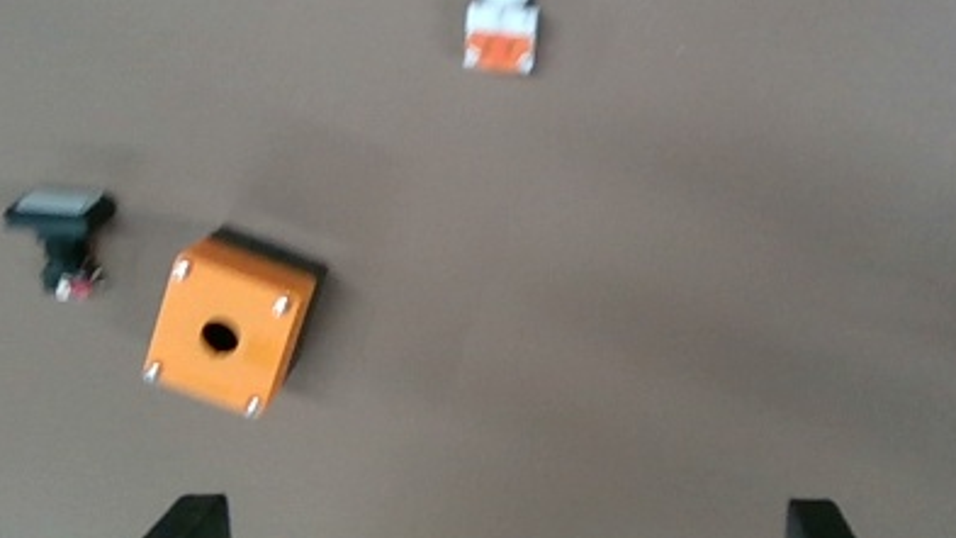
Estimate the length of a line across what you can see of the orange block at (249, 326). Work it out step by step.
True size: about 7.5 cm
Opposite edges: (167, 297), (297, 344)
Apparent size = sqrt((297 - 167)^2 + (344 - 297)^2) = 138 px
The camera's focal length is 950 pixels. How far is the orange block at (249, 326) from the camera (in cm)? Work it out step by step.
Depth = focal length * true size / apparent size = 950 * 7.5 / 138 = 51.6 cm
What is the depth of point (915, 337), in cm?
57.9
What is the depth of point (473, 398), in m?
0.59
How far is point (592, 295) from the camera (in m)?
0.58
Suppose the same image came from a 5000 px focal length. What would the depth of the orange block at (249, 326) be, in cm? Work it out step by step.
Depth = focal length * true size / apparent size = 5000 * 7.5 / 138 = 271.7 cm
